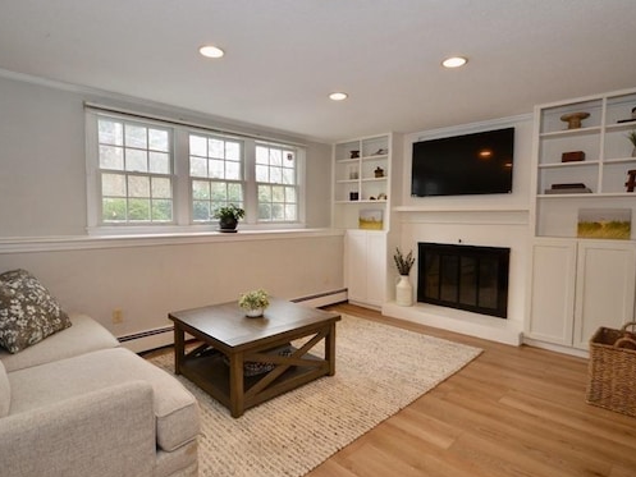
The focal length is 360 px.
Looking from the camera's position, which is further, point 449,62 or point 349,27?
point 449,62

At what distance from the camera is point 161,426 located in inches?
53.5

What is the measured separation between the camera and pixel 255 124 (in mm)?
4152

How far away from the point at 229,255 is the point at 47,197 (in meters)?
1.59

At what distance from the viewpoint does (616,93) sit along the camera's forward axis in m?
2.97

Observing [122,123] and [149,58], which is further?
[122,123]

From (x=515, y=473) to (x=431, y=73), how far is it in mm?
2465

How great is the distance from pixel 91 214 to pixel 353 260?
121 inches

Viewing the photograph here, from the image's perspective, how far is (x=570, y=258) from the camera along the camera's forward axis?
318cm

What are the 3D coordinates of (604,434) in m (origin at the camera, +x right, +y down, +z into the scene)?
(1.63, 1.12, 2.07)

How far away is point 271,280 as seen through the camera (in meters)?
4.15

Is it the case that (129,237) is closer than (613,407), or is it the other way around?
(613,407)

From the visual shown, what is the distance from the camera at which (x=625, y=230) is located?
121 inches

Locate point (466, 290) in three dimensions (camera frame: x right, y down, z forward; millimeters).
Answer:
(1715, 607, 4208)

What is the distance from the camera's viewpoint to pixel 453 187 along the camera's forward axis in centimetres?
415

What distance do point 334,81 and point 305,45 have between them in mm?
628

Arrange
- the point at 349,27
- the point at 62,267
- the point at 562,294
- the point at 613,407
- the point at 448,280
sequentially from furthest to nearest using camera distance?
the point at 448,280 > the point at 562,294 > the point at 62,267 > the point at 613,407 > the point at 349,27

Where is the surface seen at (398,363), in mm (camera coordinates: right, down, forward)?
(658, 1027, 2968)

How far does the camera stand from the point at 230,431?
203 centimetres

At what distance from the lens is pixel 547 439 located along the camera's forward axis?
79.3 inches

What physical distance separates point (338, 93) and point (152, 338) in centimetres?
266

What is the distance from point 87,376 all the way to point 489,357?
9.78 ft

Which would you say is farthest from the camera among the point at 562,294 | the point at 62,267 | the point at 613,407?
the point at 562,294
